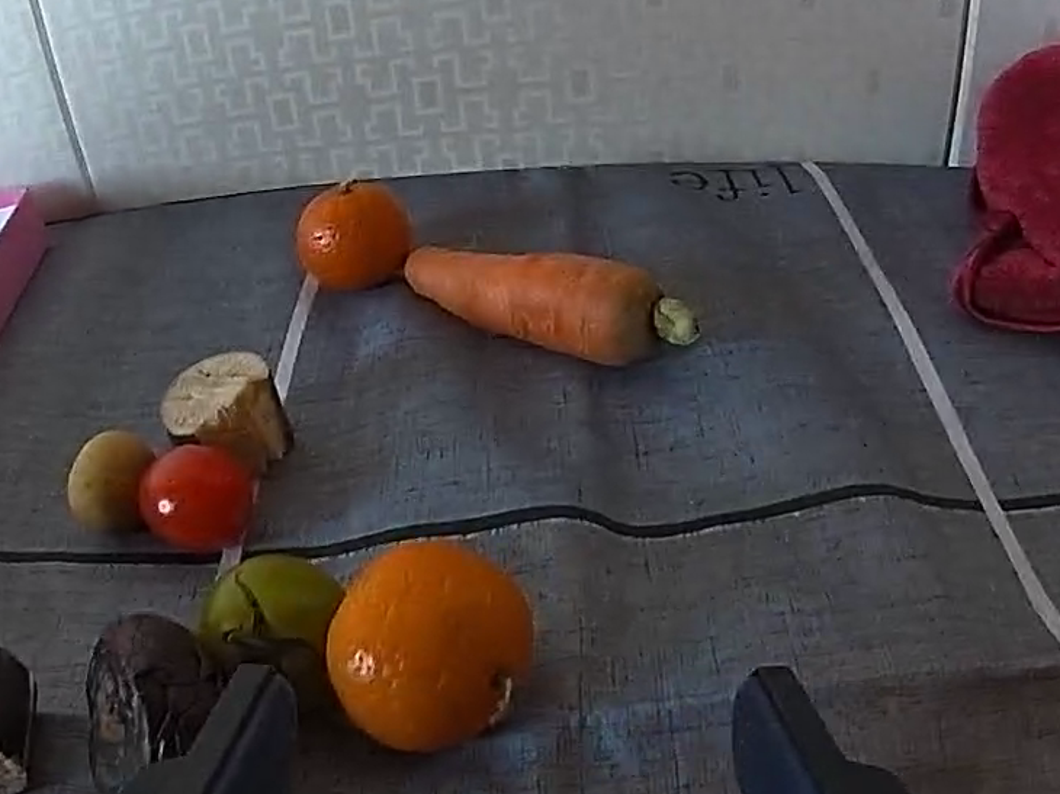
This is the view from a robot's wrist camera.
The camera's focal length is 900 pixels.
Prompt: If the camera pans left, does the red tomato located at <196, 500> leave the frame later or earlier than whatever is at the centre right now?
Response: later

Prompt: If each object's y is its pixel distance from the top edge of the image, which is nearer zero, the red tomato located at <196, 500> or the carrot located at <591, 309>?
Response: the carrot

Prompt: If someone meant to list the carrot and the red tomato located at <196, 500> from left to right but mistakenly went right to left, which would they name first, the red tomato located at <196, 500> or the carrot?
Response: the carrot

